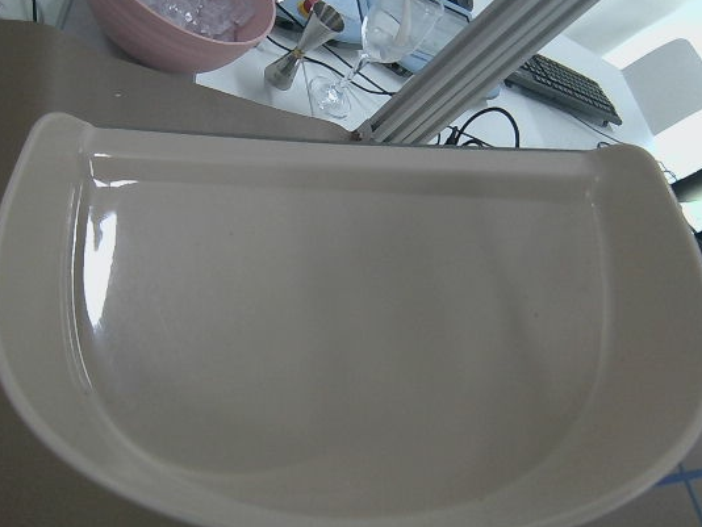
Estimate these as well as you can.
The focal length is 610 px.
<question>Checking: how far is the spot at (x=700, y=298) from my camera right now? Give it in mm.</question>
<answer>216 mm</answer>
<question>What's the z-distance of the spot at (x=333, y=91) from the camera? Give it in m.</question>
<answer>0.795 m</answer>
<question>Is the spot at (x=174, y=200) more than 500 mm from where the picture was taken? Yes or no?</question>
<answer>no</answer>
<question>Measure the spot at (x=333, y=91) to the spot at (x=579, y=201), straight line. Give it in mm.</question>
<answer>582 mm</answer>
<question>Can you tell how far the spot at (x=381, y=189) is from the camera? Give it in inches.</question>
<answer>9.9 in</answer>
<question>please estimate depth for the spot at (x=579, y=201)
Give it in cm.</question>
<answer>26.1 cm</answer>
